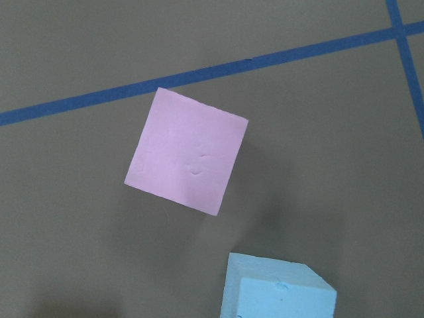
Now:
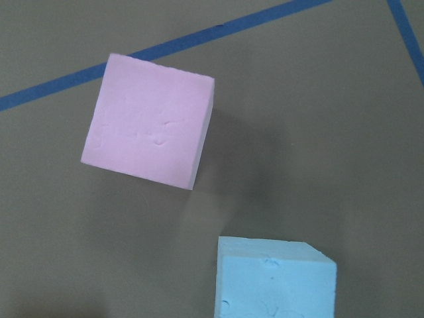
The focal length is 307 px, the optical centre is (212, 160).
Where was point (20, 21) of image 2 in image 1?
[63, 33]
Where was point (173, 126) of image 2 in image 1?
[208, 159]
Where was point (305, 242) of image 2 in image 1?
[305, 264]
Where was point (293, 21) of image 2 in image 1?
[315, 63]
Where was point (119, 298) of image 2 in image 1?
[135, 300]
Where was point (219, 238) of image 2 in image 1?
[230, 254]
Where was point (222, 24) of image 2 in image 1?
[251, 59]
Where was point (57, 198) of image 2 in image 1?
[85, 204]
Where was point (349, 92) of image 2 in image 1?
[357, 133]
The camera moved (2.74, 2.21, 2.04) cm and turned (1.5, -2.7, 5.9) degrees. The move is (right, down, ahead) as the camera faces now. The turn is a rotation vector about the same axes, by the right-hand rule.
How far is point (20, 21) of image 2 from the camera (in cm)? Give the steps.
In image 1: (63, 33)
Lens distortion: small
Corrected for the turn = (63, 33) rotated by (-1.5, 2.7, -5.9) degrees = (70, 60)
Disparity in x = 70 - 20 = 50 px
Pixels from centre = 70 - 212 = -142 px
Depth = (focal length * move right - pixels from centre * move ahead) / disparity = (307 * 2.74 - (-142) * 2.04) / 50 = (841.18 - (-289.68)) / 50 = 1130.86 / 50 = 22.6 cm
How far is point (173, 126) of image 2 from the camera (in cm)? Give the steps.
In image 1: (208, 159)
Lens distortion: small
Corrected for the turn = (208, 159) rotated by (-1.5, 2.7, -5.9) degrees = (223, 167)
Disparity in x = 223 - 173 = 50 px
Pixels from centre = 223 - 212 = 11 px
Depth = (focal length * move right - pixels from centre * move ahead) / disparity = (307 * 2.74 - 11 * 2.04) / 50 = (841.18 - 22.44) / 50 = 818.74 / 50 = 16.4 cm
